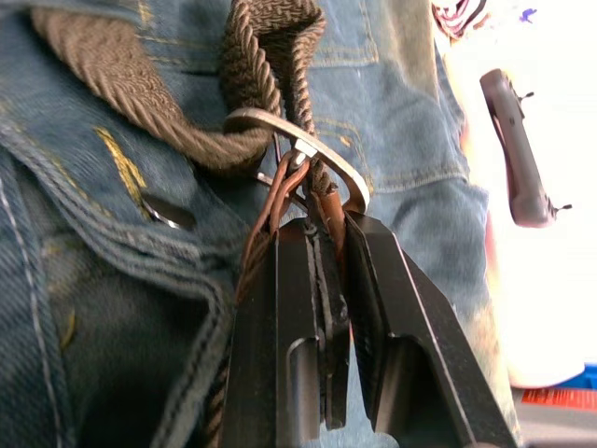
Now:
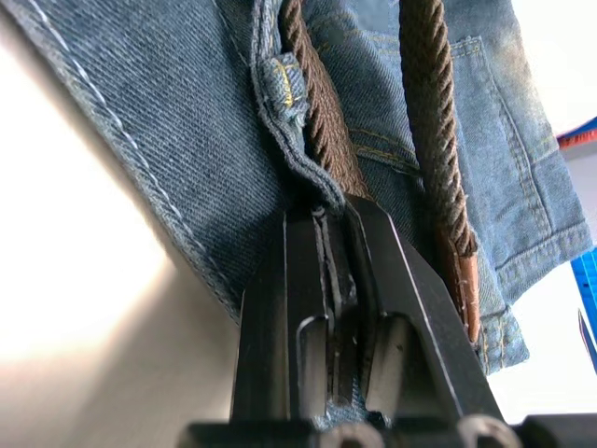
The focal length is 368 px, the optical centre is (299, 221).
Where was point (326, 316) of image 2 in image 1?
on the gripper
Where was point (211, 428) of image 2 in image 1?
on the gripper
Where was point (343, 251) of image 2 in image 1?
on the gripper
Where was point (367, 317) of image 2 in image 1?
on the gripper
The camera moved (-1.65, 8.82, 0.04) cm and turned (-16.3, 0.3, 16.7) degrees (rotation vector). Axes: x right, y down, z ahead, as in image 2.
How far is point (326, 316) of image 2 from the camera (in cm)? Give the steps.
Match in image 1: it moves with the camera, so can't triangulate
Depth: about 5.8 cm
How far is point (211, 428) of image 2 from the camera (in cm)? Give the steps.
Match in image 1: it moves with the camera, so can't triangulate
Depth: about 4.8 cm
